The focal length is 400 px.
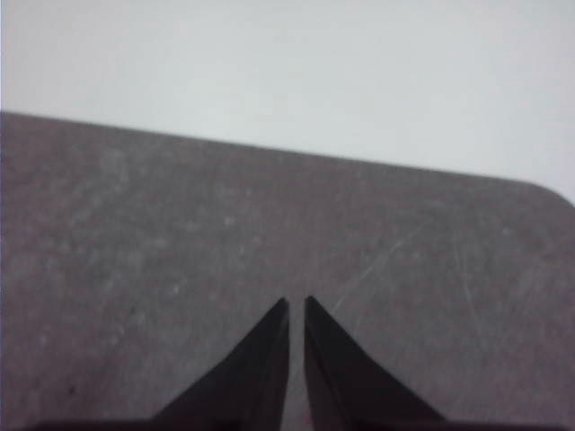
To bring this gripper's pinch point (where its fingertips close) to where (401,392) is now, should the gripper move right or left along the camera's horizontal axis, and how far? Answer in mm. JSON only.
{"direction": "right", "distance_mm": 18}

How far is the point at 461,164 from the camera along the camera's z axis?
2.457 ft

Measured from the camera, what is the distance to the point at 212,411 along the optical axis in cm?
6.9

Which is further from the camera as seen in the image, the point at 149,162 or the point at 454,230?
the point at 149,162

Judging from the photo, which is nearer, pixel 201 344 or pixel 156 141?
pixel 201 344

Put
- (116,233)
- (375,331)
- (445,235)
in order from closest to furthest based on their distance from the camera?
1. (375,331)
2. (116,233)
3. (445,235)

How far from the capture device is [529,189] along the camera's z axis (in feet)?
2.500

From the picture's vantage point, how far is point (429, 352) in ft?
1.159

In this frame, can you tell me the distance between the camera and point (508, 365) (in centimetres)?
35.3

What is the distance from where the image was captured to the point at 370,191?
0.636 metres

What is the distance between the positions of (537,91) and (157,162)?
2.080ft

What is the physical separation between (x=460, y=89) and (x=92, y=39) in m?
0.603

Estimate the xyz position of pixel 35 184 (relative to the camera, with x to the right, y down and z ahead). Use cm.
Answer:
(-31.7, -3.7, 49.8)

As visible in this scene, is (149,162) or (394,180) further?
(394,180)

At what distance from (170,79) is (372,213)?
397 mm

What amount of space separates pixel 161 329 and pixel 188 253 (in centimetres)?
10.8

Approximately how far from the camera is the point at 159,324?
0.333 m

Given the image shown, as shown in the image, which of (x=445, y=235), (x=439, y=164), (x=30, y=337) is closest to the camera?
(x=30, y=337)

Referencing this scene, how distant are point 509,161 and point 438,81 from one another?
210mm

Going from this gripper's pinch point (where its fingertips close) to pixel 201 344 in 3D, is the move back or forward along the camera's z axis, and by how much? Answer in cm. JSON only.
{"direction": "forward", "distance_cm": 20.0}

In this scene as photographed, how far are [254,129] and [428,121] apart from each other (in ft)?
0.996

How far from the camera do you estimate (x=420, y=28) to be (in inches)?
25.20

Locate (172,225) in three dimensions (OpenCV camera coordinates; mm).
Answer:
(-140, 13, 464)

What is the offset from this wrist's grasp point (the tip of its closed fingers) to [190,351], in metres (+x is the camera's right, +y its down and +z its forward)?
(-0.081, 0.077, 0.192)

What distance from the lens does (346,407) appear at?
69 mm

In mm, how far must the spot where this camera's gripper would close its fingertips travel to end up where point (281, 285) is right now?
281

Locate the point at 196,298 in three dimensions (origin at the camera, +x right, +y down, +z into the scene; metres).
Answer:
(-0.089, 0.076, 0.367)
